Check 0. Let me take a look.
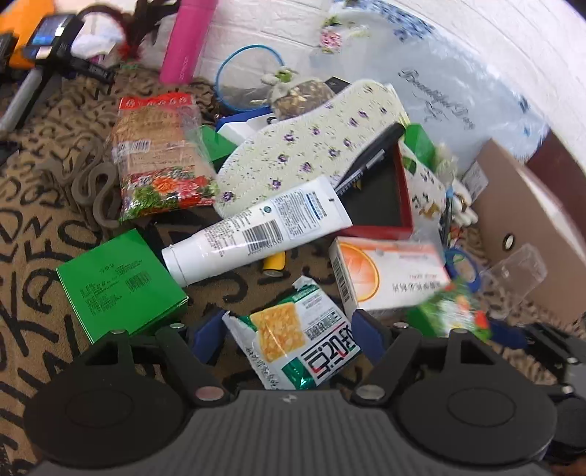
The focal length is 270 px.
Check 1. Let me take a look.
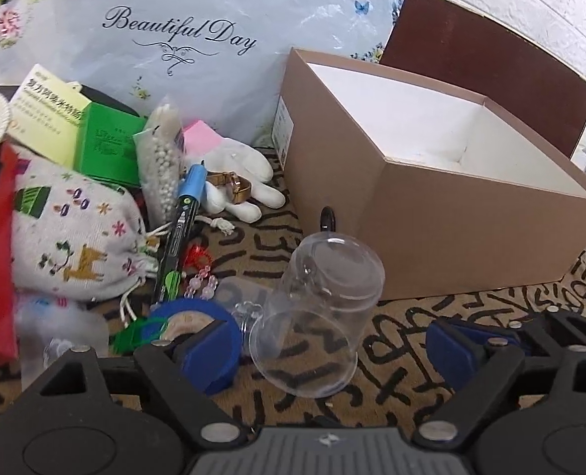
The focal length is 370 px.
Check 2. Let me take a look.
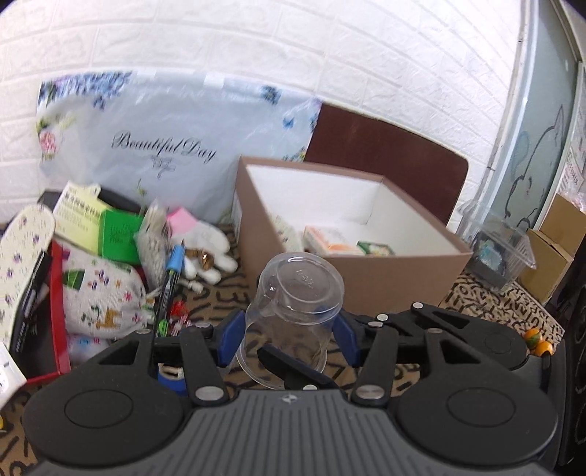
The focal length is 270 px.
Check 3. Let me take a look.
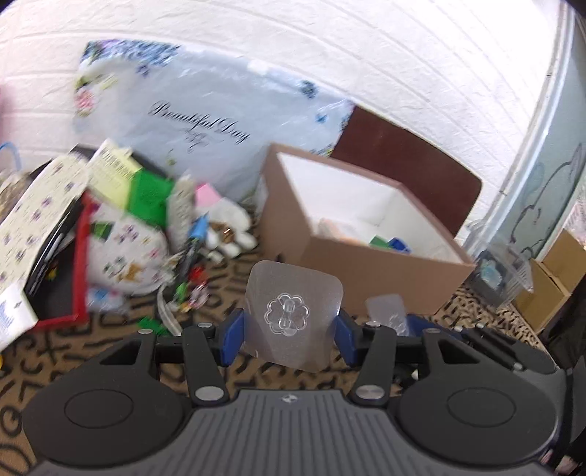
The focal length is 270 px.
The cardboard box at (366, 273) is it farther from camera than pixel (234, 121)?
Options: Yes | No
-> No
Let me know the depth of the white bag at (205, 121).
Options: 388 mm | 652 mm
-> 388 mm
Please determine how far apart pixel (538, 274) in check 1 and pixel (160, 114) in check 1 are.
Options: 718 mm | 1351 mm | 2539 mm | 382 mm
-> 382 mm
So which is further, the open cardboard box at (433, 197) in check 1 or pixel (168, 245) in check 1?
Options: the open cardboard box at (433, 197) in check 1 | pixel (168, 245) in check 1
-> pixel (168, 245) in check 1
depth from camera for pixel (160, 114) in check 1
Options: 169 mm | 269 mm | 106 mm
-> 269 mm
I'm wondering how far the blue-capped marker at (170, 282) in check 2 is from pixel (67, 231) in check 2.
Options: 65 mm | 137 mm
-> 137 mm
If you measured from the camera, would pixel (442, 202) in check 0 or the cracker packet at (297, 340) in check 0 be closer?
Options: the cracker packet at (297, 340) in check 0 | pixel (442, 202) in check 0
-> the cracker packet at (297, 340) in check 0
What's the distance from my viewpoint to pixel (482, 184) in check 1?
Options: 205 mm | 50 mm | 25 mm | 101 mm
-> 205 mm
